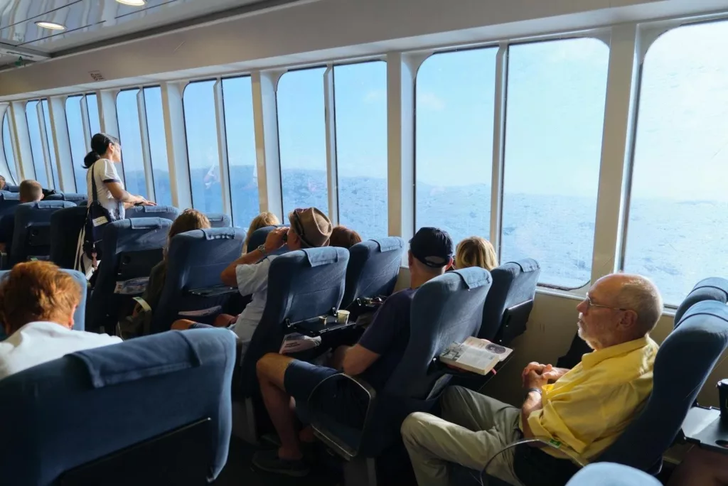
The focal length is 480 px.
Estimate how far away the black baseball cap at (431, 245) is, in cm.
210.9
